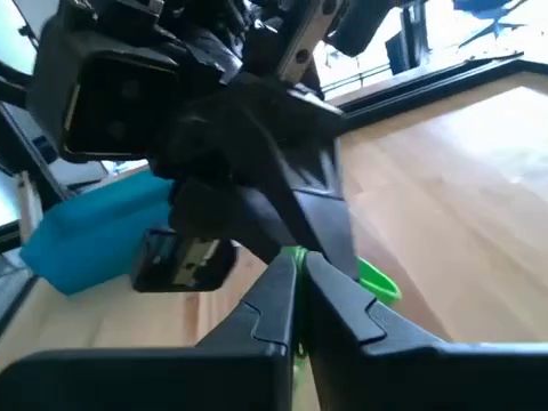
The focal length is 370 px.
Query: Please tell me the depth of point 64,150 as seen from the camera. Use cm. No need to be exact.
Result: It's about 14 cm away.
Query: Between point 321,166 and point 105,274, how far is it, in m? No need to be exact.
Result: Best guess: 0.34 m.
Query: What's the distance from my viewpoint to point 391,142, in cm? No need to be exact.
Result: 49 cm.
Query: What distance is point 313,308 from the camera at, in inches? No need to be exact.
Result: 3 in or so.
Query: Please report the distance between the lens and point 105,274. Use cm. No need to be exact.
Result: About 41 cm from the camera.
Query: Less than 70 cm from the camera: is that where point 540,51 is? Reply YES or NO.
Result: YES.
